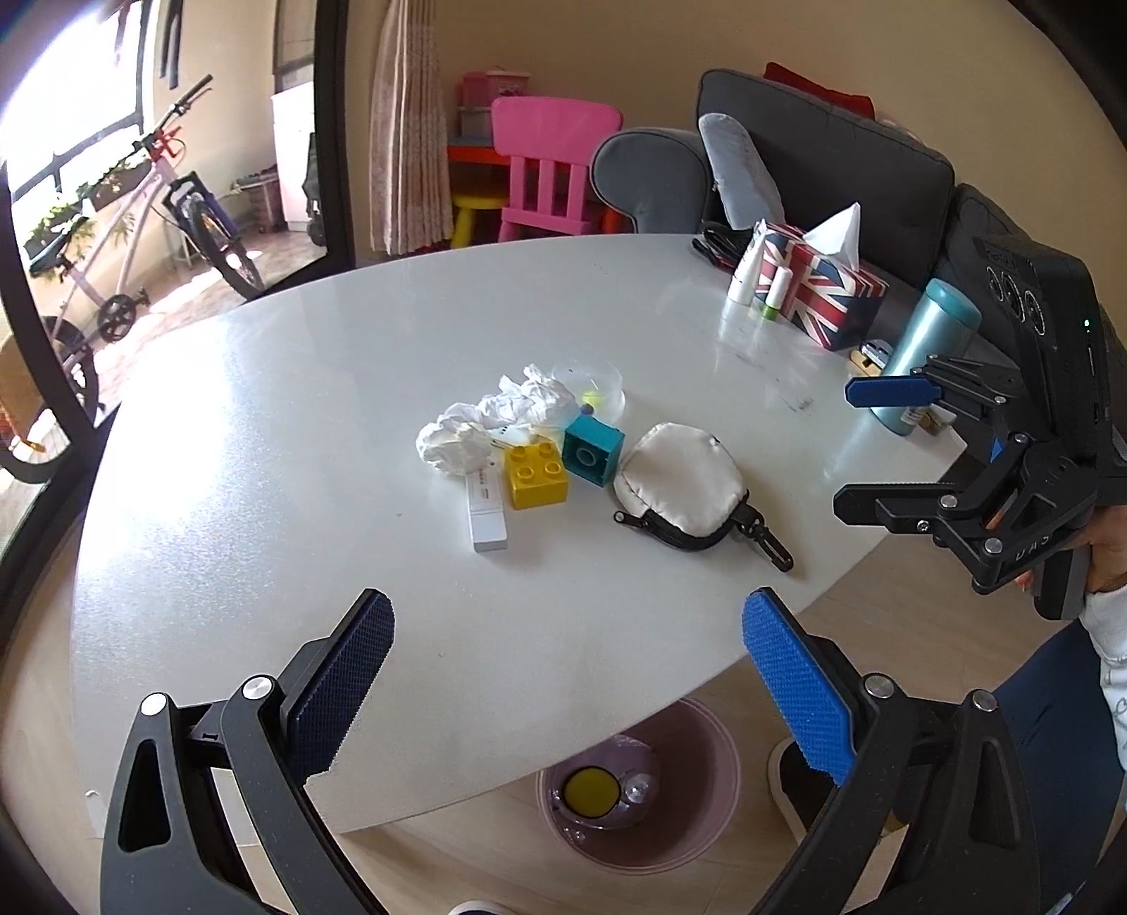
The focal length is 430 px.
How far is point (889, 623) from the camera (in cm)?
69.6
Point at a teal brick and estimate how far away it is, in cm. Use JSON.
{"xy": [594, 448], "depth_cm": 25.1}
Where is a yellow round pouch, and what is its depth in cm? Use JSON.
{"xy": [589, 790], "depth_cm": 47.2}
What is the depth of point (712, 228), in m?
0.533
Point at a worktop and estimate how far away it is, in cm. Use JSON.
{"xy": [338, 393], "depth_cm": 29.9}
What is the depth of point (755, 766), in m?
0.521
